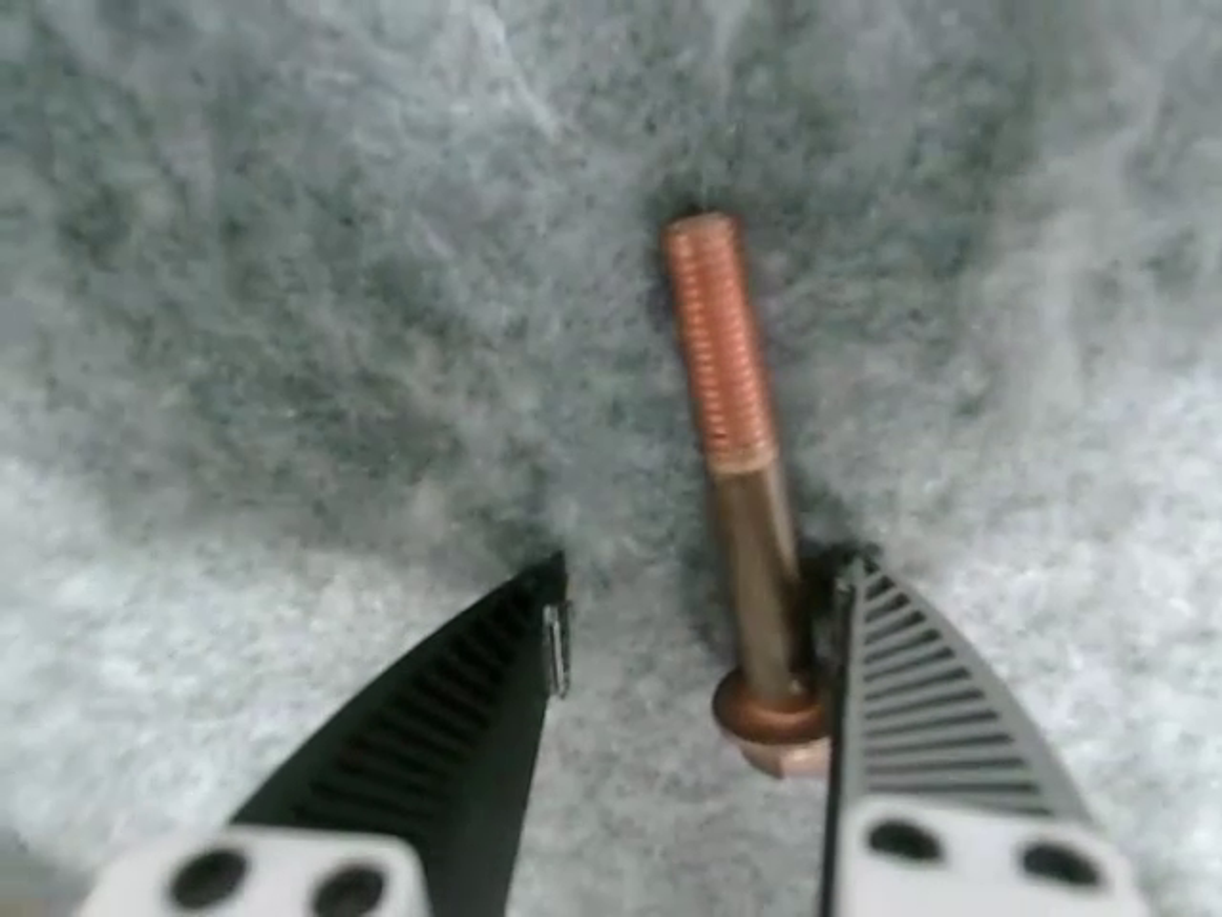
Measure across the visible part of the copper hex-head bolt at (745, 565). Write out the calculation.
Real size ≈ 6.9 cm
Edge pixels: (687, 218), (780, 774)
Apparent size = √((780 - 687)² + (774 - 218)²) = 564 px
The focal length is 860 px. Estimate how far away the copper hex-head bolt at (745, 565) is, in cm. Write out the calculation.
Depth = focal length · real size / apparent size = 860 · 6.9 / 564 = 10.5 cm
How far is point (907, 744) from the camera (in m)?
0.081
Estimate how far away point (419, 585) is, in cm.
11.8
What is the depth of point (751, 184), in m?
0.095
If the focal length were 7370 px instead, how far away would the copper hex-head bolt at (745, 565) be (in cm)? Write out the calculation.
Depth = focal length · real size / apparent size = 7370 · 6.9 / 564 = 90.2 cm
